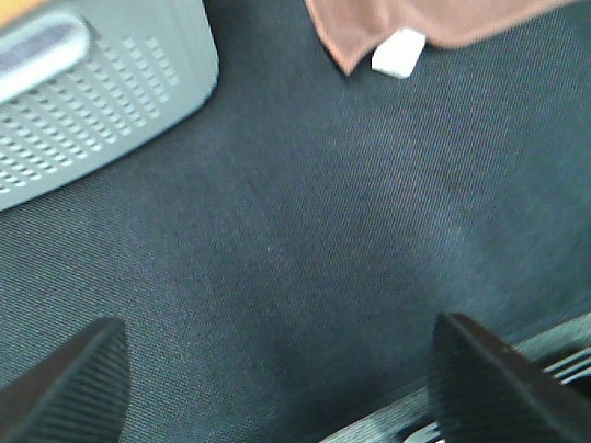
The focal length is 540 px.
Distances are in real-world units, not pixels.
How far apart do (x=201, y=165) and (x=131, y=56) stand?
102 millimetres

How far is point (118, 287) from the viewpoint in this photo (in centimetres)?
34.8

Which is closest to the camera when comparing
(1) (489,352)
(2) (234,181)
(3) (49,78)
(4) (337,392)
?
(1) (489,352)

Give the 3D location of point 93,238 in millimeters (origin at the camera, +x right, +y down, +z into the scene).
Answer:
(-134, 11, 357)

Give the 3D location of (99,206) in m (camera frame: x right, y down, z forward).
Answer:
(-0.133, -0.010, 0.362)

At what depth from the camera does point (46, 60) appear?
0.799ft

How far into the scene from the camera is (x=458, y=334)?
4.18 inches

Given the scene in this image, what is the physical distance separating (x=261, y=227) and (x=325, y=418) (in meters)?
0.122

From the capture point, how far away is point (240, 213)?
35.6 centimetres

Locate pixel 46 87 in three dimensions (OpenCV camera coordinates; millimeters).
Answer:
(-122, -66, 262)

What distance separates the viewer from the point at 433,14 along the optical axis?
383mm

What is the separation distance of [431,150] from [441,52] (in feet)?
0.240

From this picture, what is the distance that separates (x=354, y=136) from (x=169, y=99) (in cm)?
12.4

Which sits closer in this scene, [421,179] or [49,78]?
[49,78]

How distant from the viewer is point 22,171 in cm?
32.0

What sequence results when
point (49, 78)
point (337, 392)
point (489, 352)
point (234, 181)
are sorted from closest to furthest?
point (489, 352)
point (49, 78)
point (337, 392)
point (234, 181)

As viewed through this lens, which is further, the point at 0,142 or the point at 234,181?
the point at 234,181

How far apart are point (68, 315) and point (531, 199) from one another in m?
0.303

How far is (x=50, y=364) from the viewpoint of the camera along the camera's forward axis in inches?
3.66

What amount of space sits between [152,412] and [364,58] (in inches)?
10.63

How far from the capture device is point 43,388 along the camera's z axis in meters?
0.085

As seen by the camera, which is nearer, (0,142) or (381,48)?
(0,142)

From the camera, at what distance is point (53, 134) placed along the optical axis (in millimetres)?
301
